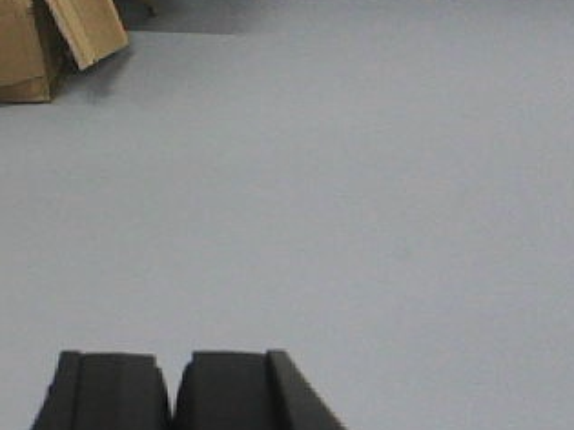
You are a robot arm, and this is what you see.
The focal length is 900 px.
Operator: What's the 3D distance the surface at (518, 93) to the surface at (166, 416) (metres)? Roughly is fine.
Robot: Best guess: 1.89 metres.
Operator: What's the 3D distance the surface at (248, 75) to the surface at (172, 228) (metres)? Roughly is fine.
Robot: Best guess: 0.53 metres.
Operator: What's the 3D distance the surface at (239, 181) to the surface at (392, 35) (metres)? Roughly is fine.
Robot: Best guess: 0.66 metres.
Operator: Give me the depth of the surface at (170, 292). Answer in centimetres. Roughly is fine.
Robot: Roughly 142 centimetres from the viewpoint.
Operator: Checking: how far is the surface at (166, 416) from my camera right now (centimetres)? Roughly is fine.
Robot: Roughly 12 centimetres.
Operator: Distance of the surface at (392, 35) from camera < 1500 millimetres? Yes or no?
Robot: no
